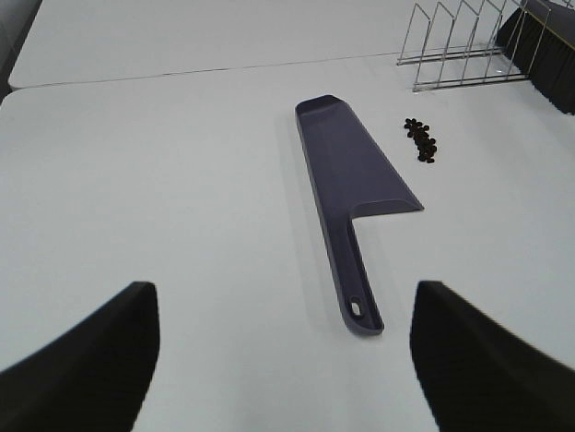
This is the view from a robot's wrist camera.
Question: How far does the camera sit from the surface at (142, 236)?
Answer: about 45.0cm

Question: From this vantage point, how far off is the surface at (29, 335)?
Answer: about 38.5cm

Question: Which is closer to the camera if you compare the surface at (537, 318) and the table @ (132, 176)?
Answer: the surface at (537, 318)

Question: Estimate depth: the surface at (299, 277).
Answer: about 41.9cm

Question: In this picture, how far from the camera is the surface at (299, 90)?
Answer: about 60.5cm

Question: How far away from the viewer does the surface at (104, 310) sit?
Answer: about 9.9cm

